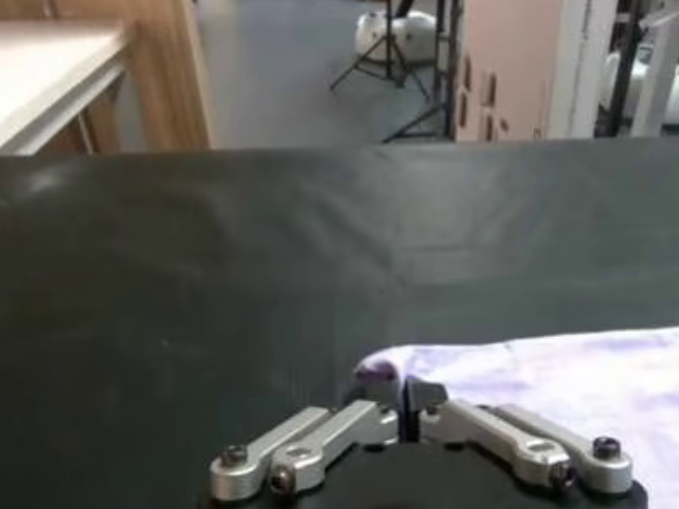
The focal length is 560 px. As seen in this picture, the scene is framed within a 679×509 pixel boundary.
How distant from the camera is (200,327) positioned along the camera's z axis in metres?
0.347

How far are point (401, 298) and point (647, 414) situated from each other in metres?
0.155

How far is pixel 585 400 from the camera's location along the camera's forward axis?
0.901ft

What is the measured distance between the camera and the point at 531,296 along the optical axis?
35.1cm

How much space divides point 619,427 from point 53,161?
1.871 feet

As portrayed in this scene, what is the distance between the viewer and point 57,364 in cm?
32.6

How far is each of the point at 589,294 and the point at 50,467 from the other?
1.022 ft

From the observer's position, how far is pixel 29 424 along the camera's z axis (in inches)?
11.28

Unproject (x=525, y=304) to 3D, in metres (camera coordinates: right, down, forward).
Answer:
(0.117, 0.032, 0.345)

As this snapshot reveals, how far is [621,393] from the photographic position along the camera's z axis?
27.5 centimetres

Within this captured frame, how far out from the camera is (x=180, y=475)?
0.833ft

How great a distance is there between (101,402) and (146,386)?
0.022 m

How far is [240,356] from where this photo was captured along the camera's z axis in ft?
1.054

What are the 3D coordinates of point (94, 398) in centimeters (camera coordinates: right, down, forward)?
(-12.6, 7.5, 30.0)

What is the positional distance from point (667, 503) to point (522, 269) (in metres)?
0.170

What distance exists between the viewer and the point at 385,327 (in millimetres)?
335

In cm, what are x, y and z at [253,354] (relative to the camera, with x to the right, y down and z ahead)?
(-4.8, 5.6, 32.2)

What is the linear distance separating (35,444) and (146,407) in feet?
0.166
